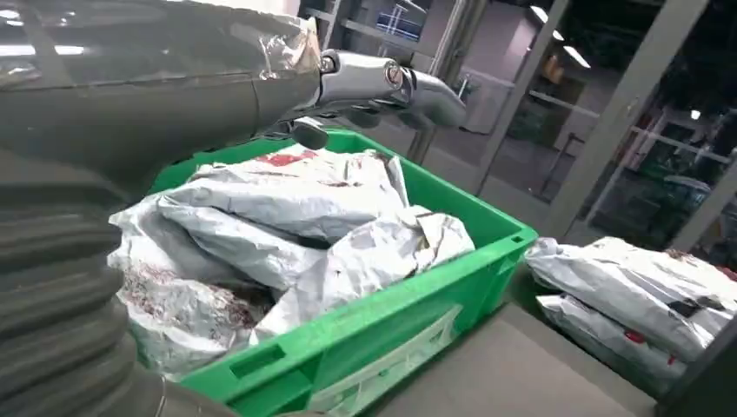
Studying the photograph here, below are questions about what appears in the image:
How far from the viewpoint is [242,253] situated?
0.25m

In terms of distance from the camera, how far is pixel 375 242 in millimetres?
225

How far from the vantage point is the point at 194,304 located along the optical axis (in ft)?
0.71

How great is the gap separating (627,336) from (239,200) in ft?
1.21

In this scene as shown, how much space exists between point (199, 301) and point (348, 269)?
9.1 cm

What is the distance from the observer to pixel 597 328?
0.36 m

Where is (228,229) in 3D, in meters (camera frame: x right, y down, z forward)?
(-0.097, 0.013, 0.247)

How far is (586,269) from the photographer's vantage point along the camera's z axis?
1.287ft

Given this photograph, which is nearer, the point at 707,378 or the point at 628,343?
the point at 707,378

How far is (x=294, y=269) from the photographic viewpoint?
9.60 inches

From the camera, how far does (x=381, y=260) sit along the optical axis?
214 millimetres

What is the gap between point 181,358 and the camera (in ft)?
0.64

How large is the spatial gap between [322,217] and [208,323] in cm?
10.0

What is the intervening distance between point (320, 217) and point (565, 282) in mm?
292

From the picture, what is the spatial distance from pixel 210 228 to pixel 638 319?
38.0cm

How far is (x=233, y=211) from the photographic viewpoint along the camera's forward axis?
0.854ft

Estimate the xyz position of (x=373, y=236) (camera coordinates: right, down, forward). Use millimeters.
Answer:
(0, 16, 227)

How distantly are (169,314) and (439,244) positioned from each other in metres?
0.16

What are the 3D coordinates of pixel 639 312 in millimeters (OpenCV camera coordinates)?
(250, 97, 346)
